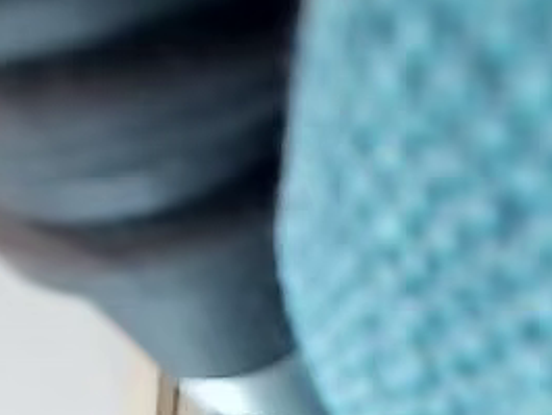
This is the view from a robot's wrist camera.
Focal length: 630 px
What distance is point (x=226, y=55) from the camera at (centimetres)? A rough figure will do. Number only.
5
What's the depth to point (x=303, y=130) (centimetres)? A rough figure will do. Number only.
5
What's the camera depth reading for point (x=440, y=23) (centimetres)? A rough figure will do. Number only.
4
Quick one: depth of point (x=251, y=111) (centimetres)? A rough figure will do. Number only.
5
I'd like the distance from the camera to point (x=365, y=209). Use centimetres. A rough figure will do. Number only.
5
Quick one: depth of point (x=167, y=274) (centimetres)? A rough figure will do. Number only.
6
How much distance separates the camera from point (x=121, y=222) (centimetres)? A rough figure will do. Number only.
6
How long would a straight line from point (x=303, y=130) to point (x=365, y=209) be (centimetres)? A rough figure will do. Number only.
1
